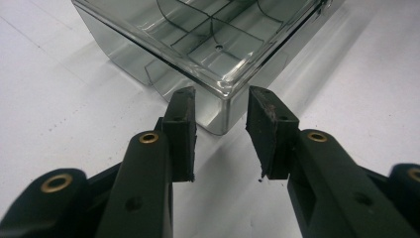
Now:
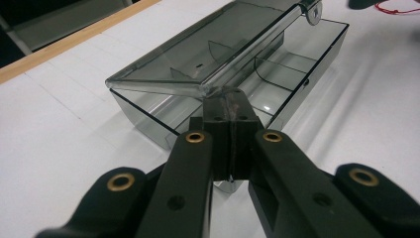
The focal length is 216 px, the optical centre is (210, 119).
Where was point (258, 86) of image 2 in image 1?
[257, 22]
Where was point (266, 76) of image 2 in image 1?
[269, 11]
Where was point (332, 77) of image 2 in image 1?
[343, 18]
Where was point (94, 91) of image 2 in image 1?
[58, 17]
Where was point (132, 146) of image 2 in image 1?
[105, 81]
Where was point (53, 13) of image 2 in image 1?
out of view
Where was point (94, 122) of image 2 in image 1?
[58, 52]
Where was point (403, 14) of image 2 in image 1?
out of view
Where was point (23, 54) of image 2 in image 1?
out of view
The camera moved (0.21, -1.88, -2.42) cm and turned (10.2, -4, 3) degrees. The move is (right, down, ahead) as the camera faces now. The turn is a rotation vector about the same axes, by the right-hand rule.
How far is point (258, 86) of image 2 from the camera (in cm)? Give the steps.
Match in image 1: (257, 22)
Lens distortion: small
With the camera's turn undone = (257, 22) rotated by (-10.2, 4, -3) degrees = (266, 61)
Disparity in y = 61 − 86 = -25 px
Pixels from centre = 61 − 119 = -58 px
Depth = (focal length × move down − pixels from centre × move ahead) ÷ disparity = (216 × (-1.88) − (-58) × (-2.42)) ÷ (-25) = (-406.08 − 140.36) ÷ (-25) = -546.44 ÷ (-25) = 21.9 cm
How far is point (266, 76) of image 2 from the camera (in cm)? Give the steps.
Match in image 1: (269, 11)
Lens distortion: small
With the camera's turn undone = (269, 11) rotated by (-10.2, 4, -3) degrees = (276, 51)
Disparity in y = 51 − 76 = -25 px
Pixels from centre = 51 − 119 = -68 px
Depth = (focal length × move down − pixels from centre × move ahead) ÷ disparity = (216 × (-1.88) − (-68) × (-2.42)) ÷ (-25) = (-406.08 − 164.56) ÷ (-25) = -570.64 ÷ (-25) = 22.8 cm
